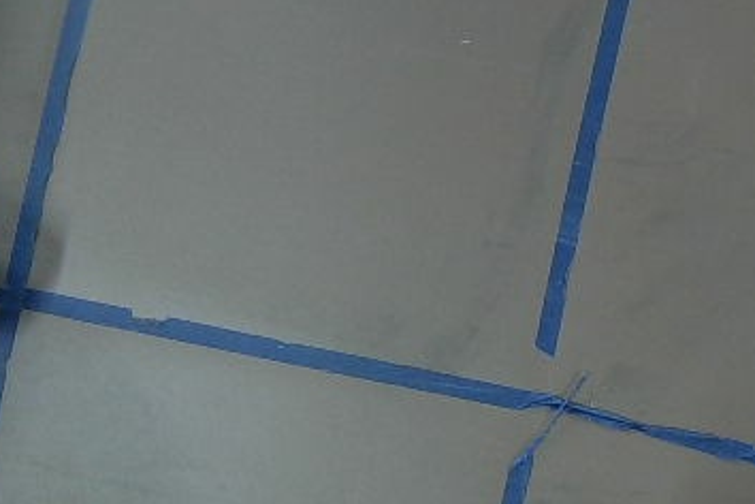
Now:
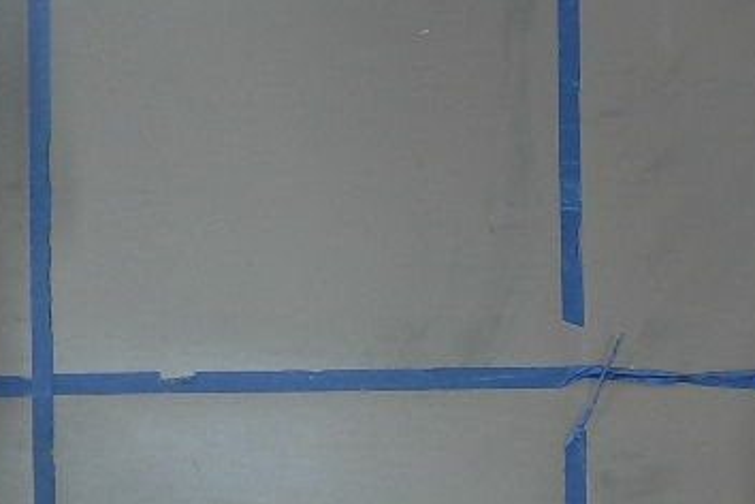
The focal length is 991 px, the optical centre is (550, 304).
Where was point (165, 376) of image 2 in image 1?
[136, 315]
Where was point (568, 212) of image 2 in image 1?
[563, 244]
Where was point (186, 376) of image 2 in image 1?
[157, 320]
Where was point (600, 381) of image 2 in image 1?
[558, 412]
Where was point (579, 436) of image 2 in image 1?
[525, 460]
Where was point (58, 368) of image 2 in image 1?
[33, 283]
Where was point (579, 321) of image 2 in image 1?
[550, 350]
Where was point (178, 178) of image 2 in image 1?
[194, 125]
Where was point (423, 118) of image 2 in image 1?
[445, 123]
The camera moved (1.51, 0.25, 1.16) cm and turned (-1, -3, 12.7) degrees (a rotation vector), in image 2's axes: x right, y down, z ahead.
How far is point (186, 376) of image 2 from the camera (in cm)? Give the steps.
Match in image 1: (157, 320)
Lens distortion: small
Corrected for the turn = (157, 320) rotated by (1, 3, -12.7) degrees = (227, 381)
Shift in x = 227 - 186 = 41 px
Pixels from centre = 227 - 550 = -323 px
Depth = (focal length * move right - pixels from centre * move ahead) / shift = (991 * 1.51 - (-323) * 1.16) / 41 = (1496.41 - (-374.68)) / 41 = 1871.09 / 41 = 45.6 cm
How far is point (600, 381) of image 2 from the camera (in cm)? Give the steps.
Match in image 1: (558, 412)
Lens distortion: small
Corrected for the turn = (558, 412) rotated by (1, 3, -12.7) degrees = (631, 385)
Shift in x = 631 - 600 = 31 px
Pixels from centre = 631 - 550 = 81 px
Depth = (focal length * move right - pixels from centre * move ahead) / shift = (991 * 1.51 - 81 * 1.16) / 31 = (1496.41 - 93.96) / 31 = 1402.45 / 31 = 45.2 cm
